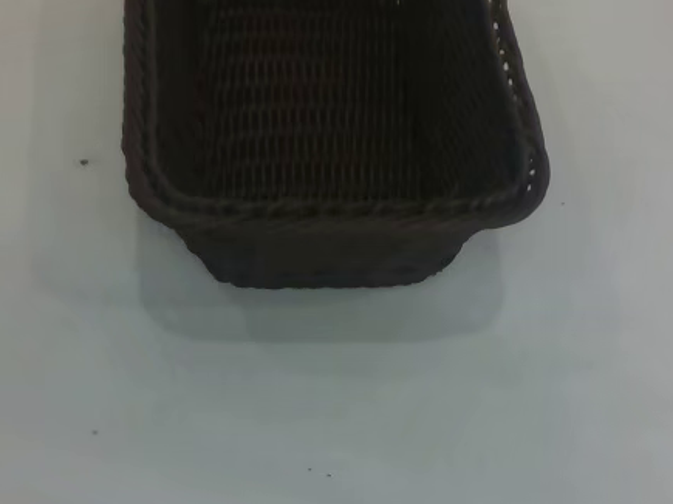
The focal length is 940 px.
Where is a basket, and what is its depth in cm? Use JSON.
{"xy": [328, 127], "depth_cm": 56.1}
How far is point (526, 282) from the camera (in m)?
0.53
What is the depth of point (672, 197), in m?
0.57
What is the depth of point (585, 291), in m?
0.53
